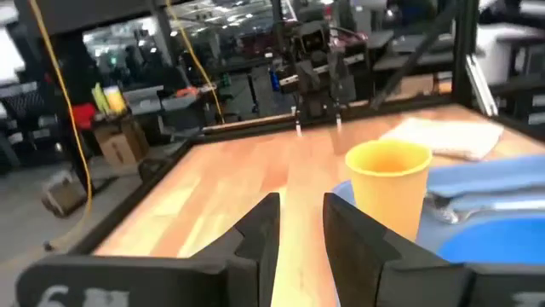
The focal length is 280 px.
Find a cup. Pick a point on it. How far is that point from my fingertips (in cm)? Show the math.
Where the fingertips would meet: at (300, 204), depth ≈ 11.0 cm
Cup: at (387, 192), depth ≈ 27.3 cm
Forward = object depth - fingertip depth = 27.3 - 11.0 = 16.3 cm
Right of the fingertips ≈ 10.2 cm
Down from the fingertips ≈ 1.6 cm
Distance = √(forward² + right² + down²) = √(16.3² + 10.2² + 1.6²) = 19.3 cm
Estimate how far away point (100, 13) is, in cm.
310.3
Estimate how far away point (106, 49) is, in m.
3.32
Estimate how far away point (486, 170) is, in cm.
39.8
